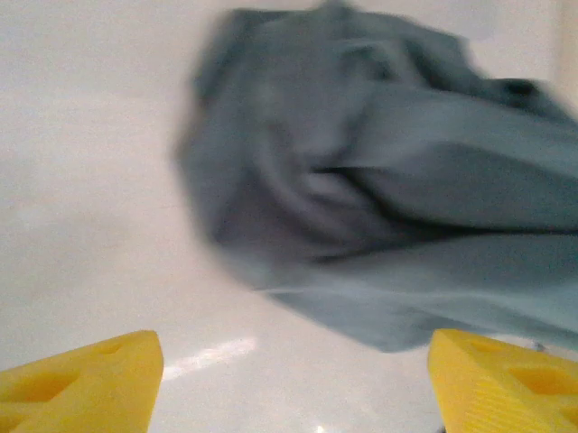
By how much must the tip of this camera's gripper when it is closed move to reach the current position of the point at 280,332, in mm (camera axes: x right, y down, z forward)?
(-8, 48, 158)

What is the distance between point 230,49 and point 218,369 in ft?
0.635

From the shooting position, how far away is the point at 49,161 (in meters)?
0.158

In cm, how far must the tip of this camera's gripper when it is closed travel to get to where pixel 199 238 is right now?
12.7

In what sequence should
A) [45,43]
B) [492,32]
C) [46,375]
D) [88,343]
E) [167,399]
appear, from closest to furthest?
[46,375], [45,43], [88,343], [167,399], [492,32]

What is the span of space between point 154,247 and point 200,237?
0.027 m

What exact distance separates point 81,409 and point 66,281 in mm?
125

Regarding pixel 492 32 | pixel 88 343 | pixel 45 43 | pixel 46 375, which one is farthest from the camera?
pixel 492 32

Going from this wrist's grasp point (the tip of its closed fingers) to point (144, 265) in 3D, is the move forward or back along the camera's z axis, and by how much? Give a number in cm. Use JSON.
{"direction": "forward", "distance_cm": 9.5}

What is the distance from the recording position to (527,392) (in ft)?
0.199

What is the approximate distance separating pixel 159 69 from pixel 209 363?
172 mm

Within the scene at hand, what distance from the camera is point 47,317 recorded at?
0.531 ft

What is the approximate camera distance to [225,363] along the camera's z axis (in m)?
0.225

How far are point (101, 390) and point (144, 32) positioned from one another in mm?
173

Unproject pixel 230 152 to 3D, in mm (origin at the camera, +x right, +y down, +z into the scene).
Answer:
(-32, -35, 193)

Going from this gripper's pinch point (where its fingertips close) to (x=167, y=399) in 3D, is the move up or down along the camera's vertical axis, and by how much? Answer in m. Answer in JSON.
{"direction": "down", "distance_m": 0.070}

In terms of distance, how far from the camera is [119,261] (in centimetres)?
18.0

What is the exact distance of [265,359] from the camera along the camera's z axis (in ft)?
0.806

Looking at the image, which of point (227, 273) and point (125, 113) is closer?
point (125, 113)

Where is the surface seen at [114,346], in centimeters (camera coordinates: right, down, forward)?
(-4.0, 3.0, 8.1)

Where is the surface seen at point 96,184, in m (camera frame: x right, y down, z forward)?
(-0.093, -0.015, 0.170)

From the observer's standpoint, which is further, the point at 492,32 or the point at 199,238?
the point at 492,32

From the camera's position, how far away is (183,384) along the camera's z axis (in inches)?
8.17

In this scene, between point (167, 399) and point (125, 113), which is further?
point (167, 399)

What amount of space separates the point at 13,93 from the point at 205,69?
0.091 meters

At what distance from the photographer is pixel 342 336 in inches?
11.63

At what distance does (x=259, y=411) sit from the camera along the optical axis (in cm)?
24.6
